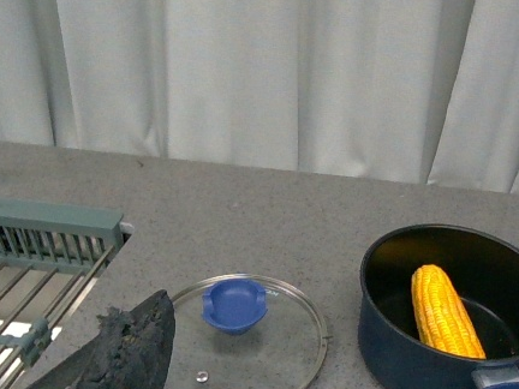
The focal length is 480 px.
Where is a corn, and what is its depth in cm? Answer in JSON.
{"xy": [445, 328], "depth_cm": 40.5}
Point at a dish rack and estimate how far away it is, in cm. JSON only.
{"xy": [31, 258], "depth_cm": 64.0}
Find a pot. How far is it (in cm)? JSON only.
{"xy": [512, 300], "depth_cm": 46.7}
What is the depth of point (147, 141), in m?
0.753
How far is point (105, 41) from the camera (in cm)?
65.5
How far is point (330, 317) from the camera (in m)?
0.487
